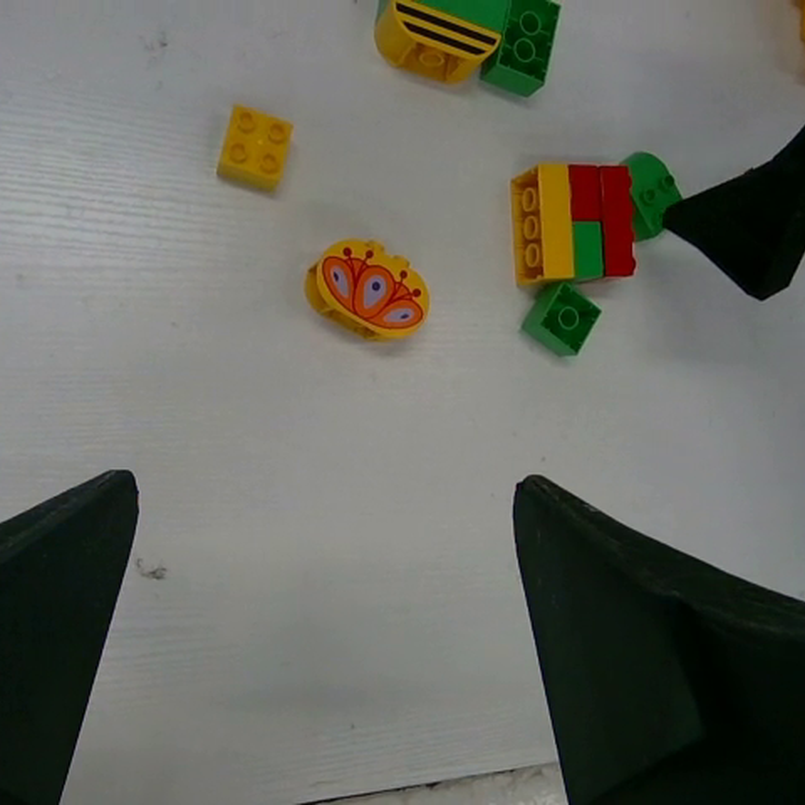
Q: Turn this photo upside down. Is the gripper then to the right or left of the small green brick at pixel (560, 319)?
A: Right.
Q: A scan reads the image's pixels row by row starting from the bottom. Which does it reach first, the small green brick at pixel (560, 319) or the small yellow brick at pixel (255, 145)?
A: The small green brick.
Q: Turn this picture through a half turn: is the small green brick at pixel (560, 319) then on the left or right of it?
A: Left.
Q: Which is nearer to bumping into the top border of the picture: the small green brick at pixel (560, 319) or the small yellow brick at pixel (255, 145)?
A: The small yellow brick.
